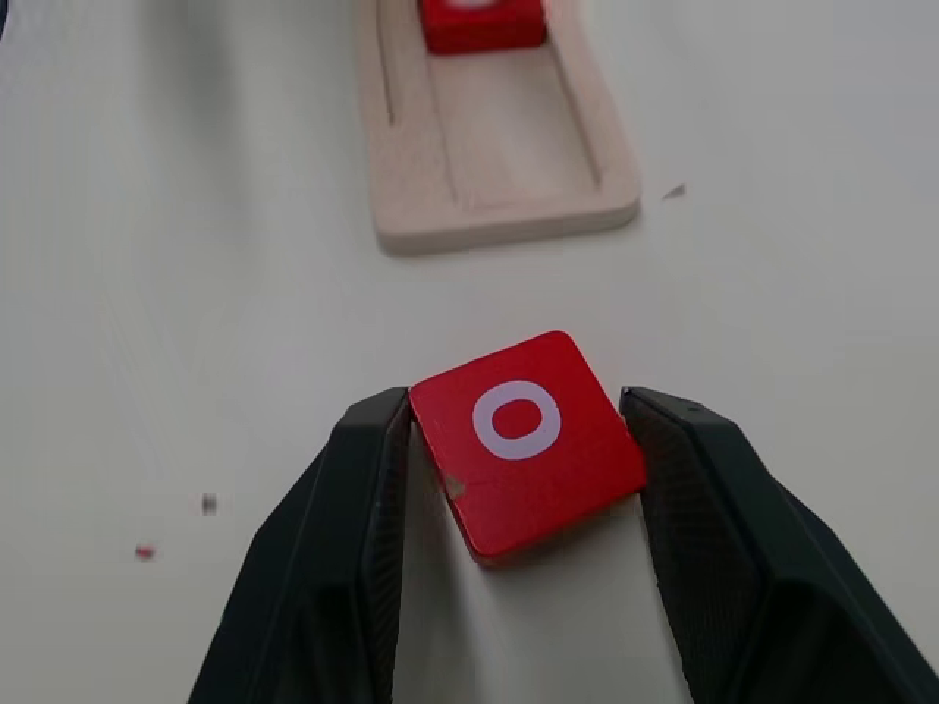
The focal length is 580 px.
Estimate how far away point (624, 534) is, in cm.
10.1
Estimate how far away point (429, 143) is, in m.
0.138
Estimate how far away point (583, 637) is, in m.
0.094
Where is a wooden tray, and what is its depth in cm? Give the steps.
Pixel: (501, 162)
Opposite edges: (364, 130), (614, 103)
Apparent size = sqrt((614 - 364)**2 + (130 - 103)**2) = 251 px
True size ~ 6.2 cm
Depth = focal length * true size / apparent size = 580 * 6.2 / 251 = 14.3 cm
